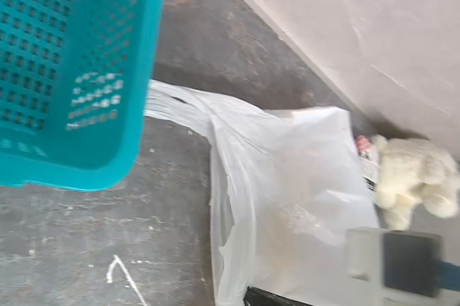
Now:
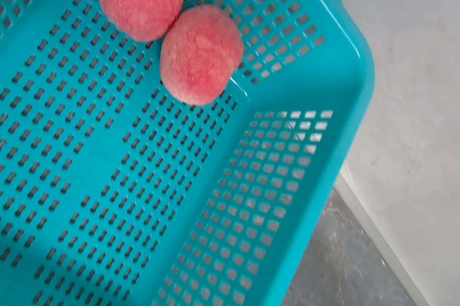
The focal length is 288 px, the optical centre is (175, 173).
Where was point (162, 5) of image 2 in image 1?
out of view
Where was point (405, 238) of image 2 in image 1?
[290, 11]
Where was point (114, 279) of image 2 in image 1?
[33, 58]
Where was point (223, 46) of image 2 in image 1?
out of view
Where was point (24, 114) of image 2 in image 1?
out of view
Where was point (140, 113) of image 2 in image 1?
out of view
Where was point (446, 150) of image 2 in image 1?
out of view
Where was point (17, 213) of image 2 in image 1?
out of view
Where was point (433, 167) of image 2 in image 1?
out of view
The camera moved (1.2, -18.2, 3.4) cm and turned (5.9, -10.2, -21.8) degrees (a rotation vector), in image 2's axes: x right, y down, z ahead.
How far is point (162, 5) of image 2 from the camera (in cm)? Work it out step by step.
Same point in image 1: out of view, so can't triangulate
Depth by eye ≈ 20.1 cm
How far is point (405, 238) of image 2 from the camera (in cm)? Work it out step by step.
Same point in image 1: (290, 11)
Lens distortion: small, but non-square pixels can throw off triangulation
Depth by eye ≈ 39.8 cm
